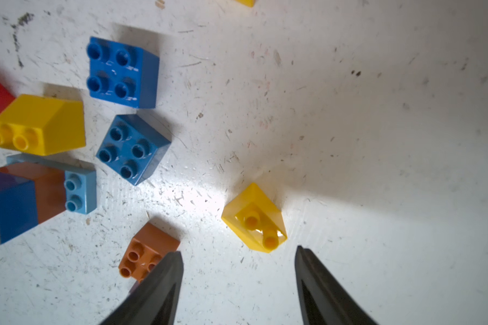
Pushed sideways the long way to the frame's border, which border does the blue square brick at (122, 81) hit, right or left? Right
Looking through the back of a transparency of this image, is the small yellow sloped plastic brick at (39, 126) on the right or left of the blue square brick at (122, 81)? Right
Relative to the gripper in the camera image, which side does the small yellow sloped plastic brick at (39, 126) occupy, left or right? Left
